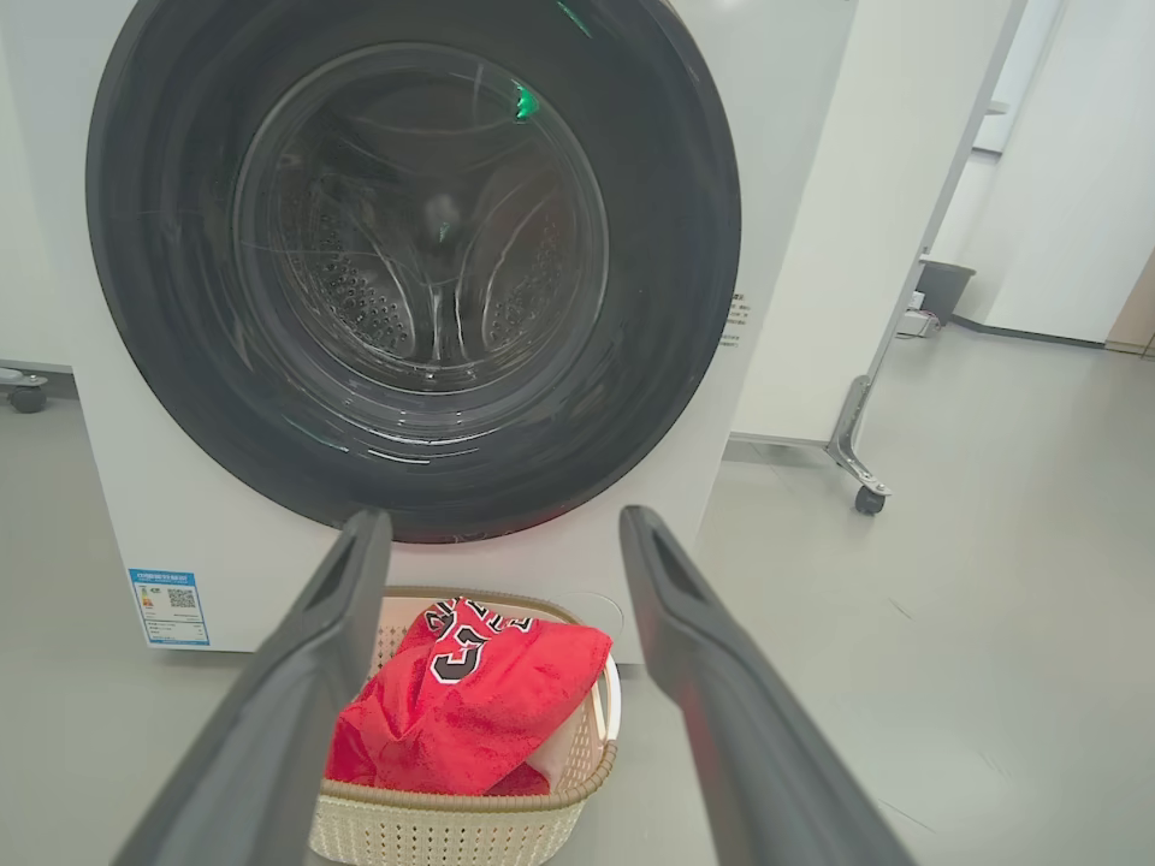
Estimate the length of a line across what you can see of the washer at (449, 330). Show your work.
True span ≈ 58.6 cm
Edges: (71, 330), (754, 330)
Span in pixels = 754 − 71 = 683 px
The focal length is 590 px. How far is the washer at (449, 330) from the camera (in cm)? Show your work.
Distance = focal length × true span / span in pixels = 590 × 58.6 / 683 = 50.6 cm
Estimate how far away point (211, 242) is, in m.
0.454
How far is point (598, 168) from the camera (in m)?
0.442
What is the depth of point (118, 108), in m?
0.386
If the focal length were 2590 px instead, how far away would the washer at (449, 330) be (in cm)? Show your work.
Distance = focal length × true span / span in pixels = 2590 × 58.6 / 683 = 222.2 cm
